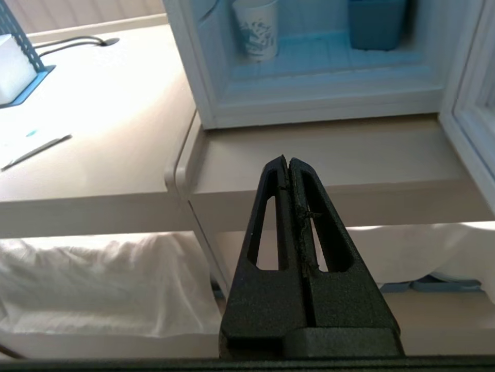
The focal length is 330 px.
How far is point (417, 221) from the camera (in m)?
0.47
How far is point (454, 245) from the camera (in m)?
0.66
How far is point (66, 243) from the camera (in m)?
0.83
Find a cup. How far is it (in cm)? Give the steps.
Location: (262, 25)
Edges: (240, 30), (277, 30)
Size in the image = 277 − 240 = 37 px
Actual size ≈ 6.0 cm
Distance = focal length × actual size ÷ size in the image = 330 × 6.0 ÷ 37 = 53.5 cm
